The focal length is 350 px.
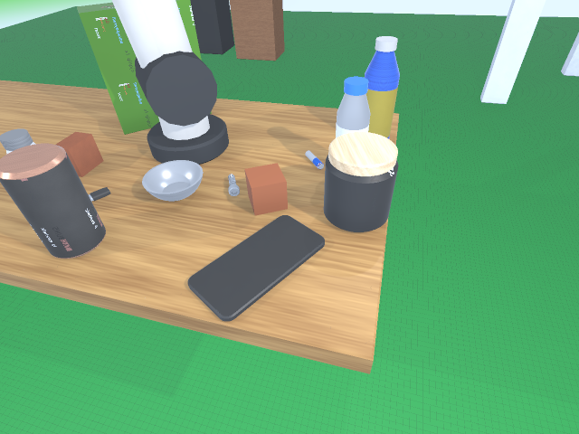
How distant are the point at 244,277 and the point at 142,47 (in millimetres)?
337

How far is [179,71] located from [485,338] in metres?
1.098

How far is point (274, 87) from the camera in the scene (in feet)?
8.602

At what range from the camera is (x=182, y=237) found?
44.3cm

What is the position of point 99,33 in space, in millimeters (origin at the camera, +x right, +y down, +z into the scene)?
(-296, -285, 550)

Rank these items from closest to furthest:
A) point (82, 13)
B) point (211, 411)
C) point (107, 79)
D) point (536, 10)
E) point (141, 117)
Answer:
point (82, 13) < point (107, 79) < point (141, 117) < point (211, 411) < point (536, 10)

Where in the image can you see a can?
(52, 199)

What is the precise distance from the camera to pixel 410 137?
6.524ft

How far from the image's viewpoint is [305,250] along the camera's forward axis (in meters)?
0.408

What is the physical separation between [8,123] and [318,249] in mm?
705

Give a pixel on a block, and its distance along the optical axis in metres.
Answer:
[81, 152], 0.544 metres

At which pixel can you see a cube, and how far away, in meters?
(266, 189), 0.447 meters

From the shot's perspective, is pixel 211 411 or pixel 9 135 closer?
pixel 9 135

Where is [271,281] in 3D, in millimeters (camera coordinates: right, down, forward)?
(-19, 69, 375)

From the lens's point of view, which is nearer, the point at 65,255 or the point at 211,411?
the point at 65,255

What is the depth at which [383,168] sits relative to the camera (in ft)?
1.241

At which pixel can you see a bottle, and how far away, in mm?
(383, 86), 521 mm

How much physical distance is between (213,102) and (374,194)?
0.288 m

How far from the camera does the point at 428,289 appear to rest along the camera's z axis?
3.957ft

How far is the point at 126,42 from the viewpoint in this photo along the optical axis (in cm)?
57.3

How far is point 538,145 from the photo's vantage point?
1884mm
